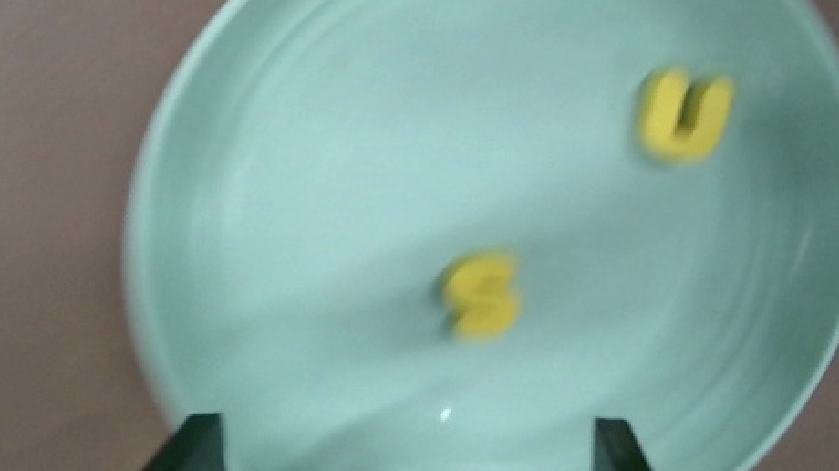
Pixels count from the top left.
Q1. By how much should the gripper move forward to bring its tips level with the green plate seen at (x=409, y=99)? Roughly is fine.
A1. 0.04 m

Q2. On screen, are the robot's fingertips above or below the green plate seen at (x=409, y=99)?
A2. Below

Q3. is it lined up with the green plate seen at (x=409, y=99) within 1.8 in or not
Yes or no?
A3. No

